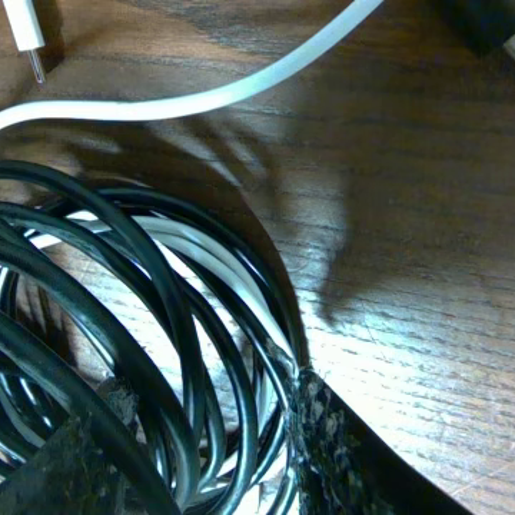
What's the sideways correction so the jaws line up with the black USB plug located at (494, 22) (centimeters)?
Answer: 4.8 cm right, more or less.
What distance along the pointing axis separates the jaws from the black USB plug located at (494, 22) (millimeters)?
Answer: The black USB plug located at (494, 22): 12 mm.
